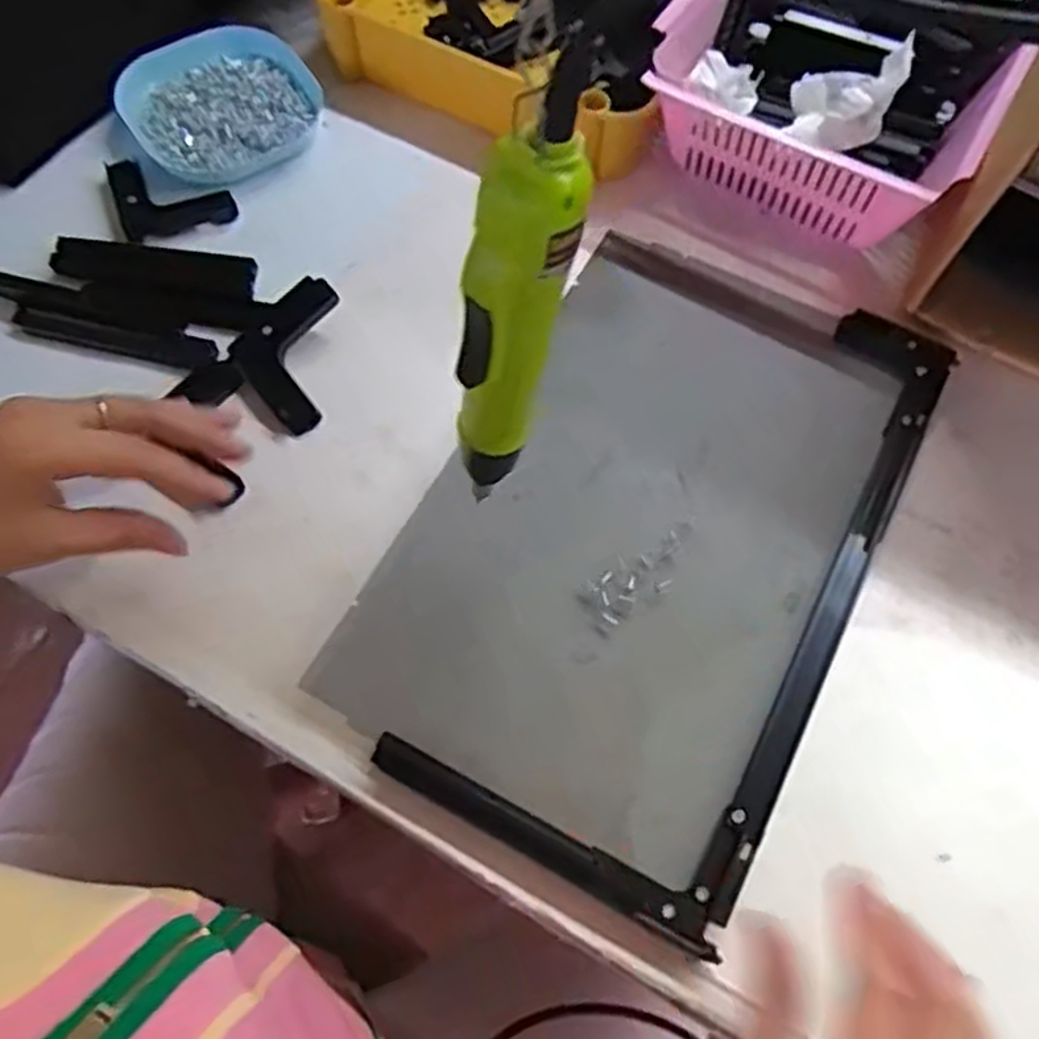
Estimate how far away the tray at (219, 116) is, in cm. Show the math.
Edge pixels: (137, 144), (307, 66)
Real size: about 13.4 cm
Size in the image = sqrt((307 - 137)^2 + (144 - 66)^2) = 187 px
Focal length: about 880 px
Distance = focal length * real size / size in the image = 880 * 13.4 / 187 = 63.1 cm
